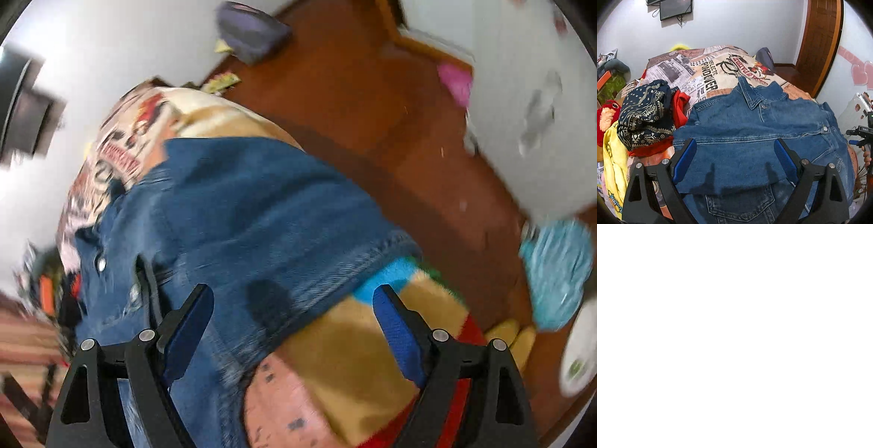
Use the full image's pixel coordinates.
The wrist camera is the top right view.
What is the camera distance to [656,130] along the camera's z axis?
210mm

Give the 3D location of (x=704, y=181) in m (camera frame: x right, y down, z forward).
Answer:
(-0.053, 0.120, 0.145)

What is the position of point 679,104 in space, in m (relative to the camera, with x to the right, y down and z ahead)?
(-0.168, -0.019, 0.287)

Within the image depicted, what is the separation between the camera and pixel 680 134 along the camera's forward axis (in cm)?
19.7

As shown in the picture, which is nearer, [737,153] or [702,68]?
[737,153]

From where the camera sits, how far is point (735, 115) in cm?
27.7

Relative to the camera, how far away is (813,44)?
1.179m

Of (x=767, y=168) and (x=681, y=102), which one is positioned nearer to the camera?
(x=767, y=168)

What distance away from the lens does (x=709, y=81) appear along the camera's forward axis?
0.373 metres

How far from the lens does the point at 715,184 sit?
14.3cm

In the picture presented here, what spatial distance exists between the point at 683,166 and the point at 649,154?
275 millimetres

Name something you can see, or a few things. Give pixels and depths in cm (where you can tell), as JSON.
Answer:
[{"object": "dark blue patterned cloth", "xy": [645, 113], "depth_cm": 18.4}, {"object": "denim jacket", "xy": [752, 124], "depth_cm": 24.7}, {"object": "white wall", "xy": [735, 26], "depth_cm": 106.6}, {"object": "yellow cloth", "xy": [613, 155]}]

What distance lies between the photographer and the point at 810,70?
4.820 feet

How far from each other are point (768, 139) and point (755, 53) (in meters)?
1.616

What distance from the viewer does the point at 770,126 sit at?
0.842 ft

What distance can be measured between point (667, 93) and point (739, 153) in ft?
0.782

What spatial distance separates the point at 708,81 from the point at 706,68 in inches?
6.55

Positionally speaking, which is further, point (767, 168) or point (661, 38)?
point (661, 38)
